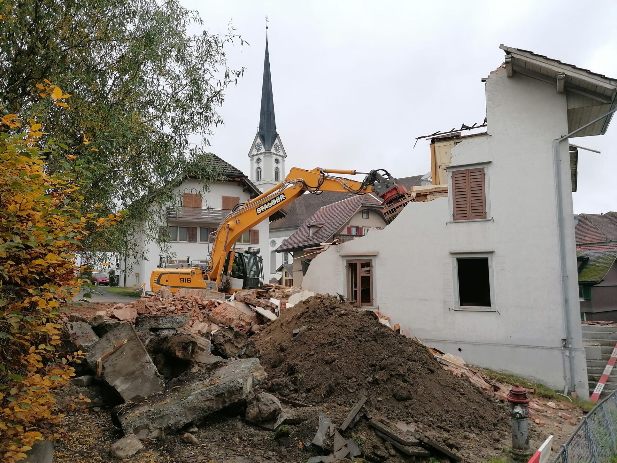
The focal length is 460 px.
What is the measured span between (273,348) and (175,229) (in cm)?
2456

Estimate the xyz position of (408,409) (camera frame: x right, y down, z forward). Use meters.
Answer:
(1.54, 2.73, 6.99)

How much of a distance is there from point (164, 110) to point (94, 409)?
5.08 meters

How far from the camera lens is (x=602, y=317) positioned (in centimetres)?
1841

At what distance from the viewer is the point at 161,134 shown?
823 cm

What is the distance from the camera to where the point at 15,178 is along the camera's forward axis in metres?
2.94

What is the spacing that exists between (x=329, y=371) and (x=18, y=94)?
20.9 feet

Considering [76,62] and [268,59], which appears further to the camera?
[268,59]

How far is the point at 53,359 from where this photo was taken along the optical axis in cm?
351

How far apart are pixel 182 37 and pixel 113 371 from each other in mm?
5812

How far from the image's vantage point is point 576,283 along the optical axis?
33.7 ft

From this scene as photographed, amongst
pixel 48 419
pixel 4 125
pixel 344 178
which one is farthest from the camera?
pixel 344 178

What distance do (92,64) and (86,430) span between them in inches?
221

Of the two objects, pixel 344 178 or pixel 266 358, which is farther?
pixel 344 178

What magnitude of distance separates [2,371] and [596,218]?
39017 mm

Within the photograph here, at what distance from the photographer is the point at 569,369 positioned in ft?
33.0

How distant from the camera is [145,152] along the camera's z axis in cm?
770

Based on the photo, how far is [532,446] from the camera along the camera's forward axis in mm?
6512

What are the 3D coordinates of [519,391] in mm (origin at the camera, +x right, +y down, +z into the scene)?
(2802, 2127, 6055)

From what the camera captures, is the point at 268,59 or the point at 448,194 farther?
the point at 268,59

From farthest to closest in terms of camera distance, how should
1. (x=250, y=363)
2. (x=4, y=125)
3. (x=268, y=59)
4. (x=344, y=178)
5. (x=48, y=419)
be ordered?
(x=268, y=59) → (x=344, y=178) → (x=250, y=363) → (x=4, y=125) → (x=48, y=419)

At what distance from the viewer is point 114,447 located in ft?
16.0

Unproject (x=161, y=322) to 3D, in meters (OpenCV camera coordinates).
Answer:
(-2.82, 1.75, 8.76)
